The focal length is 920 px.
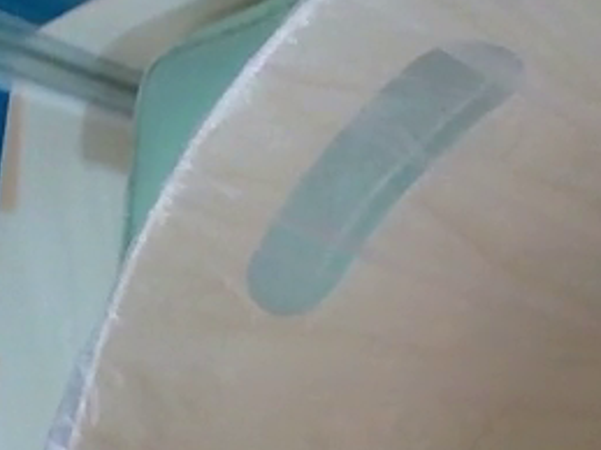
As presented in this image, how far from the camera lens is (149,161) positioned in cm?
65.8

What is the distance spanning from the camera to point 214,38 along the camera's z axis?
622mm

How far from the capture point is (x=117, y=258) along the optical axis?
2.689 feet

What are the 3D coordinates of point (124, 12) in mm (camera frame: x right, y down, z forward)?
(-121, -148, 705)

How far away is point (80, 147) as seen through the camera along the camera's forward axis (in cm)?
81.1

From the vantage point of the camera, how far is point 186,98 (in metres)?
0.63

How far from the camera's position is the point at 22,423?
0.75 metres

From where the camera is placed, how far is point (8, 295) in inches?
29.89

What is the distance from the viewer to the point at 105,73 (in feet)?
2.65

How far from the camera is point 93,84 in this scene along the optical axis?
80.3cm
